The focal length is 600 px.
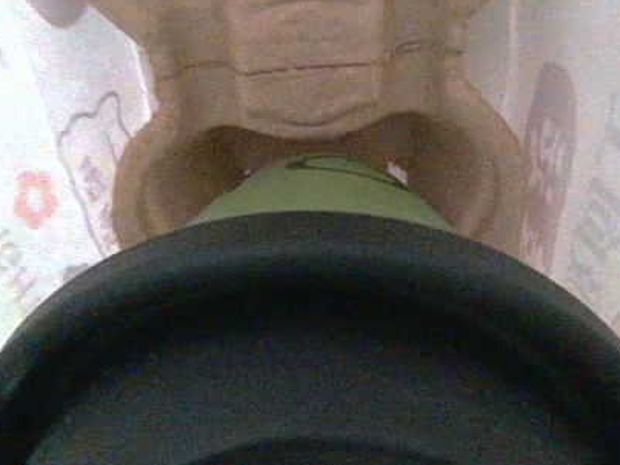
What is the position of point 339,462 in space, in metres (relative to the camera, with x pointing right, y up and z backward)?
(0.003, -0.023, -0.059)

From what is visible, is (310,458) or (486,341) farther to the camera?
(486,341)

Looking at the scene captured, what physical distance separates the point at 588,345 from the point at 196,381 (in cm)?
4.8

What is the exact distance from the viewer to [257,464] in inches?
2.31

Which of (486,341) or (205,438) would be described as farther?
(486,341)

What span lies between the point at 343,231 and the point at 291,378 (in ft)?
0.063

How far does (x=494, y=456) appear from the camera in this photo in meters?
0.062

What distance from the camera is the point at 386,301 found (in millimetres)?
78

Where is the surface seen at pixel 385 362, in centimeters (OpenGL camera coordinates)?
(0.9, -1.5, -7.0)

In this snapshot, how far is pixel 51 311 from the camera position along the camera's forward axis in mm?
71

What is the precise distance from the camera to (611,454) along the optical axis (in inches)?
3.02

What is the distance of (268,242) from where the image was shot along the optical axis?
0.072m

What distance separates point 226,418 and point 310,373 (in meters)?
0.011

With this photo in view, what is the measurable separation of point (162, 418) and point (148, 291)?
0.015 metres

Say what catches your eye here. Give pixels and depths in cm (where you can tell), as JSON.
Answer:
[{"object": "takeout coffee", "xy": [313, 357], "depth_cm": 6.9}, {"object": "brown pulp cup carrier", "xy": [282, 48]}]

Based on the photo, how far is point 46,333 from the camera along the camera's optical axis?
7.1 centimetres

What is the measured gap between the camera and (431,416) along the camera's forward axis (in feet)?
0.211
